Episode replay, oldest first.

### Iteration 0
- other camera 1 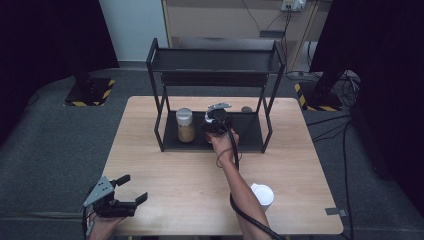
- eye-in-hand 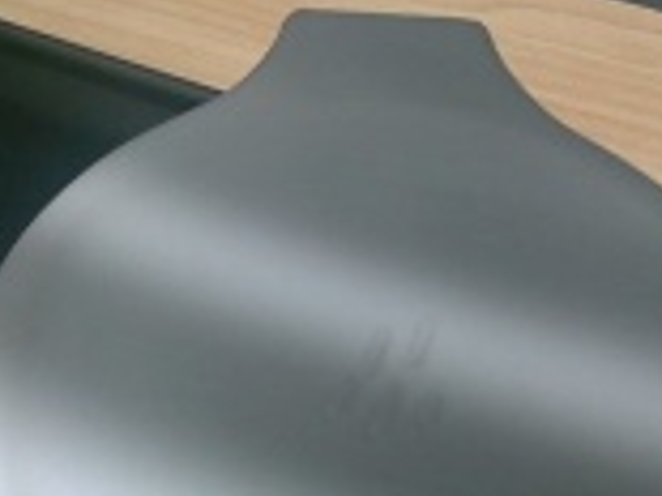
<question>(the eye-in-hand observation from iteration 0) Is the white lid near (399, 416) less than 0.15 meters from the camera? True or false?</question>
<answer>True</answer>

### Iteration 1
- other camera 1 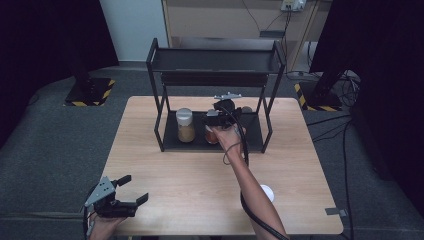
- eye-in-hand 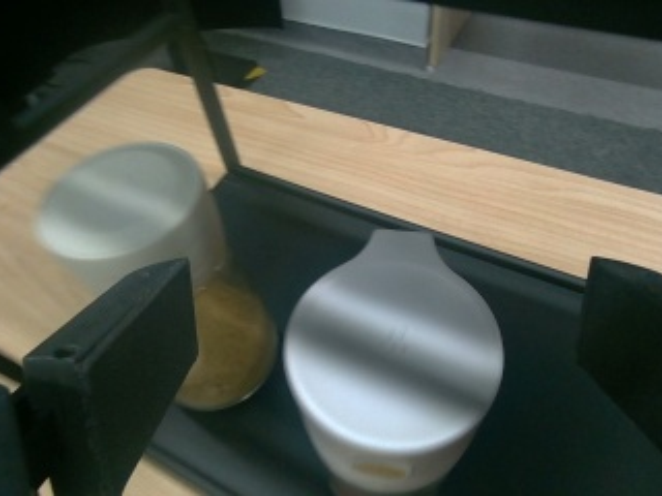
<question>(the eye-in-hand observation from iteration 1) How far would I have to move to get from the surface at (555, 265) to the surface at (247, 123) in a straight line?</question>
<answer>0.330 meters</answer>
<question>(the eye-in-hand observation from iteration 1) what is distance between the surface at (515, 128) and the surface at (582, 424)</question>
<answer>1.317 meters</answer>
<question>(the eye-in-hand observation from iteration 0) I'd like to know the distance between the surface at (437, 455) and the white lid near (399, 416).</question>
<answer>0.004 meters</answer>
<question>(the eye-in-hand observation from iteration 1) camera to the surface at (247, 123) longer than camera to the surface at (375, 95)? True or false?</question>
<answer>False</answer>
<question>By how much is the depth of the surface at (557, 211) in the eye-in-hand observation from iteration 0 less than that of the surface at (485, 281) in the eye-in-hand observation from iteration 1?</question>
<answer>0.228 meters</answer>
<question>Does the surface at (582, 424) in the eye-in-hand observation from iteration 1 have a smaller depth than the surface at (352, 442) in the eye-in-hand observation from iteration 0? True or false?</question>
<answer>False</answer>
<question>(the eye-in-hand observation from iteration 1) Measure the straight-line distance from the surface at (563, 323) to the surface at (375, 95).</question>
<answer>1.399 meters</answer>
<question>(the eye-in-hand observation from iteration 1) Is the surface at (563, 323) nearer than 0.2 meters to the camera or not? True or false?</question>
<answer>False</answer>
